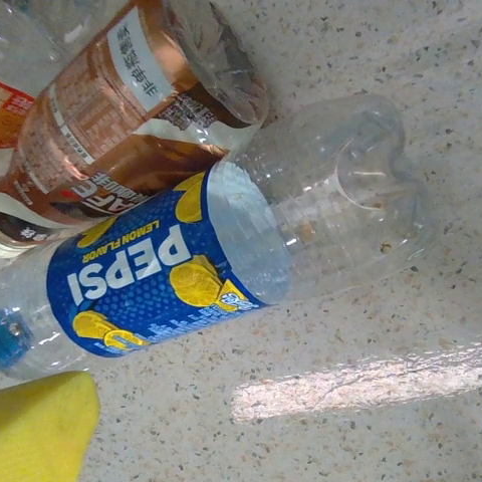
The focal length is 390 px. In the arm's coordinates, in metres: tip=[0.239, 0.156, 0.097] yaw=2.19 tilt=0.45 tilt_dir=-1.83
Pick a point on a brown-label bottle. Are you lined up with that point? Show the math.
Brown-label bottle: pixel (123, 110)
Where the gripper would land: (346, 301)
Offset right in the picture ≈ -0.063 m
Offset up in the picture ≈ 0.074 m
Picture right, in the arm's axes = (cos(yaw), sin(yaw)) = (cos(2.19), sin(2.19)) = (-0.580, 0.814)
Picture up, in the arm's axes = (-sin(yaw), cos(yaw)) = (-0.814, -0.580)
Move = offset right * picture right + offset up * picture up = -0.063 * (-0.580, 0.814) + 0.074 * (-0.814, -0.580) = (-0.024, -0.094) m
Goal = tip + move = (0.239, 0.156) + (-0.024, -0.094) = (0.215, 0.062) m
Length of the move = sqrt((-0.024)^2 + (-0.094)^2) = 0.097 m
Lined up (within 0.02 m)? 0.097 >= 0.02, so no
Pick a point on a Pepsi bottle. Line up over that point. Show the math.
Pepsi bottle: pixel (213, 261)
Where the gripper would land: (346, 301)
Offset right in the picture ≈ -0.033 m
Offset up in the picture ≈ 0.026 m
Picture right, in the arm's axes = (cos(yaw), sin(yaw)) = (cos(2.19), sin(2.19)) = (-0.580, 0.814)
Picture up, in the arm's axes = (-sin(yaw), cos(yaw)) = (-0.814, -0.580)
Move = offset right * picture right + offset up * picture up = -0.033 * (-0.580, 0.814) + 0.026 * (-0.814, -0.580) = (-0.002, -0.042) m
Goal = tip + move = (0.239, 0.156) + (-0.002, -0.042) = (0.237, 0.114) m
Length of the move = sqrt((-0.002)^2 + (-0.042)^2) = 0.042 m
Lined up before moving (within 0.02 m)? 0.042 >= 0.02, so no
